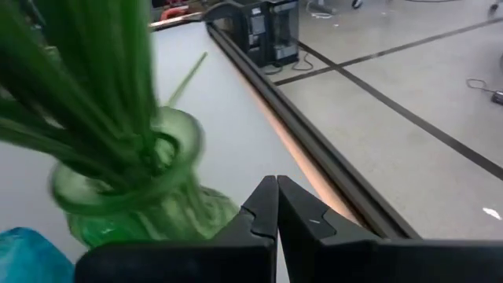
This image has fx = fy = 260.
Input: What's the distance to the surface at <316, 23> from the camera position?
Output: 111.5 in
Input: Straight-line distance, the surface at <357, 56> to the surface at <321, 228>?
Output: 94.4 in
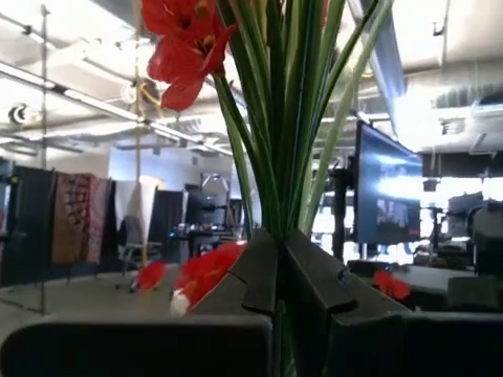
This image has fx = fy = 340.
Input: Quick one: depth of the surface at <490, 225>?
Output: 13.7 in
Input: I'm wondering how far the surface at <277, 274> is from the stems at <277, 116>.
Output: 2.0 in
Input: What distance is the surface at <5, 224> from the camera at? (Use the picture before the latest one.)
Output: 9.4 in
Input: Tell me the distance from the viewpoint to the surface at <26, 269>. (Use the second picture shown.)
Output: 162.8 in
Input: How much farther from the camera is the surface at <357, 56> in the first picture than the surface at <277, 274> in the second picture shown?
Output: 82.0 in
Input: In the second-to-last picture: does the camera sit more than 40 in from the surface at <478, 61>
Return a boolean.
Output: true
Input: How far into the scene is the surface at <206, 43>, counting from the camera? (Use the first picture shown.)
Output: 21.0 in
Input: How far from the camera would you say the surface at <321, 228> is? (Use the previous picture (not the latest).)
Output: 2.5 in
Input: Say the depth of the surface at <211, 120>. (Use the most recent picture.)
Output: 199.1 in
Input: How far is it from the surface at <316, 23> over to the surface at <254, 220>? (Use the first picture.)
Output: 124.2 in
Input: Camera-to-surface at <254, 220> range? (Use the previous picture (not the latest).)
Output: 2.6 in
